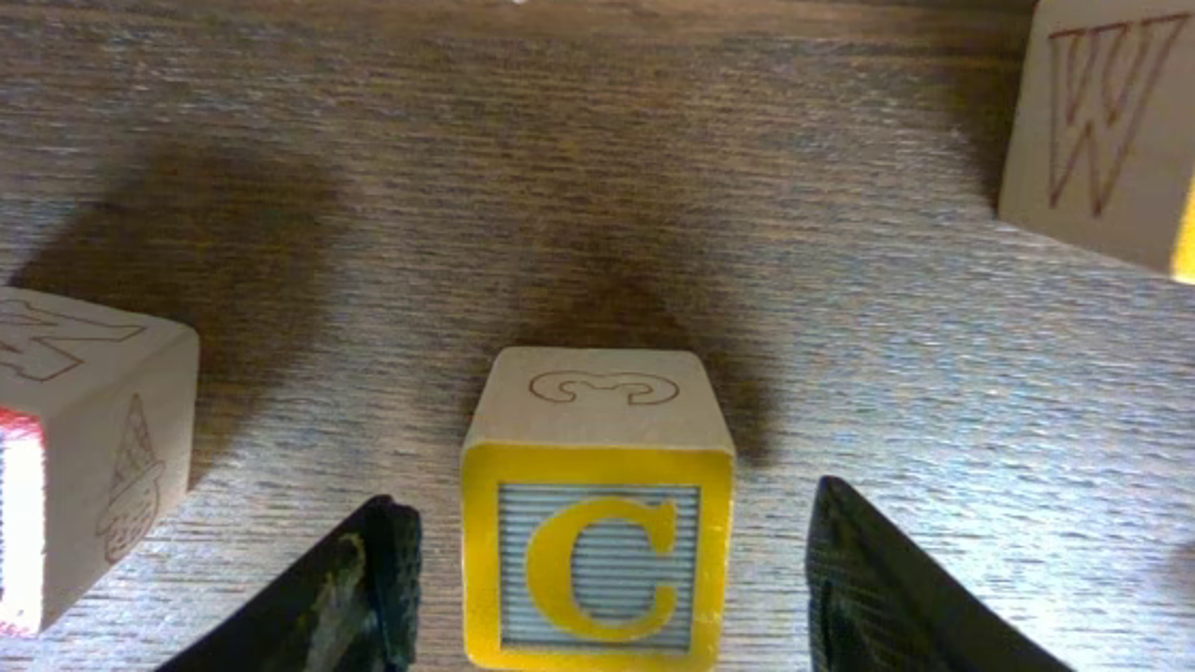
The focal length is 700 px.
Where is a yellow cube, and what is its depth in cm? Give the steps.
Location: (599, 448)
Endpoints: (462, 509), (732, 509)
Size in the image = 732 - 462 = 270 px
True size ~ 3.2 cm
Depth = focal length * true size / size in the image = 700 * 3.2 / 270 = 8.3 cm
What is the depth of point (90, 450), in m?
0.089
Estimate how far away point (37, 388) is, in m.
0.085
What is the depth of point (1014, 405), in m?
0.113
